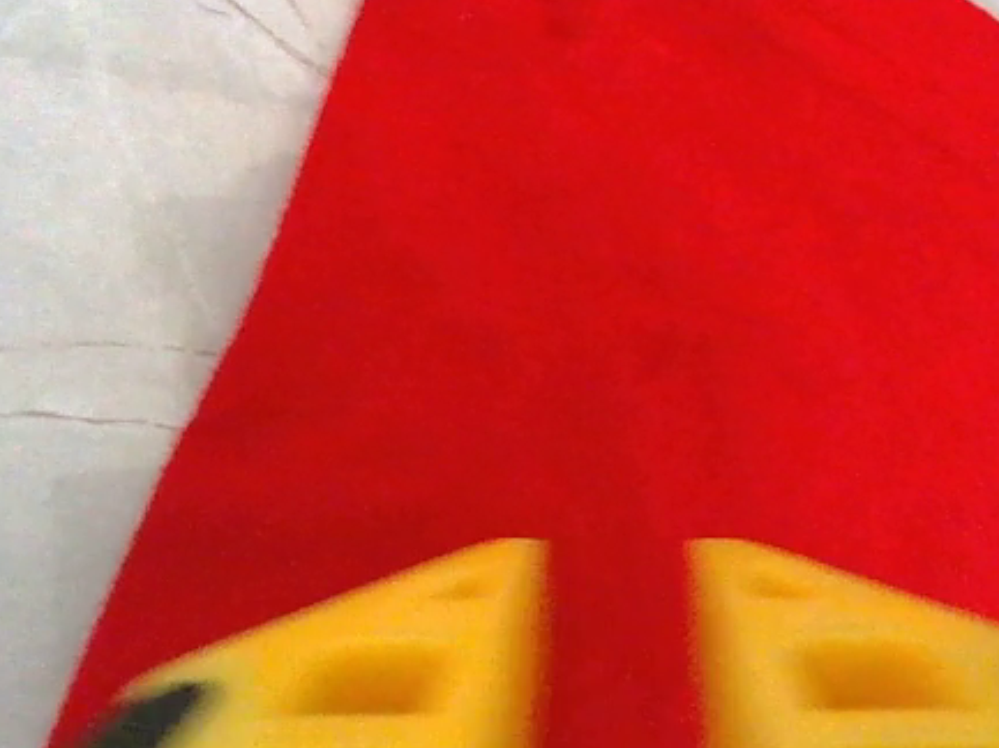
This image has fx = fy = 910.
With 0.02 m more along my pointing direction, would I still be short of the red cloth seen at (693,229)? Yes
